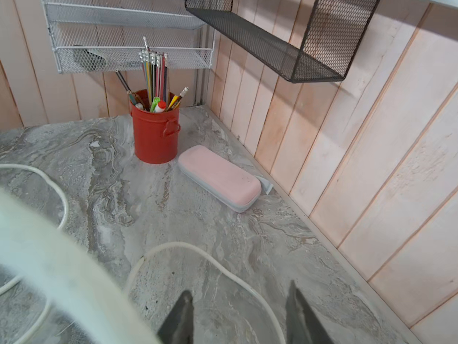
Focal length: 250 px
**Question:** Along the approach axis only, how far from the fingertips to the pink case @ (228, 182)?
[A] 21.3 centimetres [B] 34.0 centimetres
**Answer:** B

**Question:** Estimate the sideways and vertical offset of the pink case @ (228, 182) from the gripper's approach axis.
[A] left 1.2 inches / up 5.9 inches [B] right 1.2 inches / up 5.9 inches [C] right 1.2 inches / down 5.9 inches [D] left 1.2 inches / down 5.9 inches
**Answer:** D

